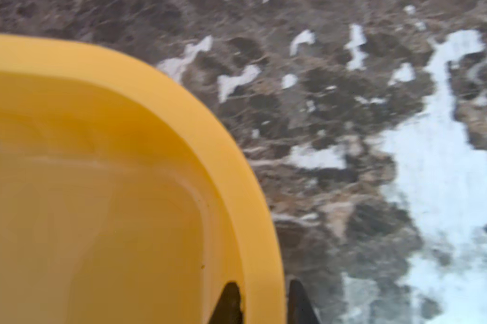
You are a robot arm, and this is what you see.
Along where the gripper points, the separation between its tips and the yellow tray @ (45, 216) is 3.5 centimeters.
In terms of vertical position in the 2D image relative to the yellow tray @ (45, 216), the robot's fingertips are further down.
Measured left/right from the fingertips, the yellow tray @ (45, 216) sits 8.8 centimeters to the left.
